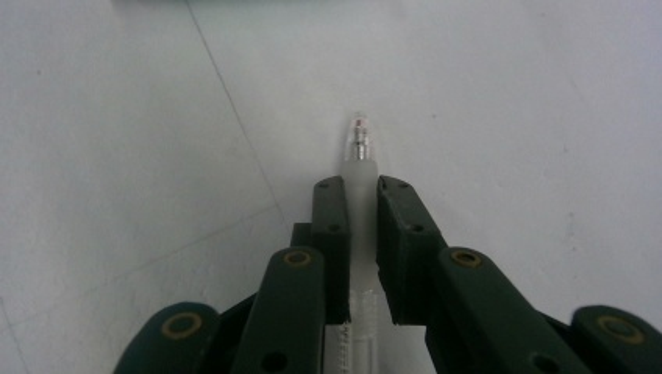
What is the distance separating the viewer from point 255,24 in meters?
0.116

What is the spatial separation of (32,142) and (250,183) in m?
0.075

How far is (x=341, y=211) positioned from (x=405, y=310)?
2.7cm

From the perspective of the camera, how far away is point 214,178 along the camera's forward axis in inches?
4.44

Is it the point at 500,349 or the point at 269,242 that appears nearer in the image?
the point at 500,349

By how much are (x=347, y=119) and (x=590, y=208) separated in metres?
0.088

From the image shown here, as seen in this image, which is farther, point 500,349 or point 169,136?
point 169,136

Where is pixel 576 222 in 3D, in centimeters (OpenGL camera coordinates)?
(8.4, -1.2, -11.4)

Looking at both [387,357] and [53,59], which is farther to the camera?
[53,59]

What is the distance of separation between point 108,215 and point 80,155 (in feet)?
0.075

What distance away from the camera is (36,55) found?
0.115 m

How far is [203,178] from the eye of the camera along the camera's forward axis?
11.3 cm

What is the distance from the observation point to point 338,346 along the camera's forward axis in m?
0.093

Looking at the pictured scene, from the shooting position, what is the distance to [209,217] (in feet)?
0.367

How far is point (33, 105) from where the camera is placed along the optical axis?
0.114 m

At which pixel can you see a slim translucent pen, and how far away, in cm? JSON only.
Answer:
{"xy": [359, 156], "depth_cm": 10.9}

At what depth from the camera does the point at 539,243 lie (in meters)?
0.113

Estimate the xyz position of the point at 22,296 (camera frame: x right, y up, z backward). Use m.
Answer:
(-0.100, -0.036, -0.110)
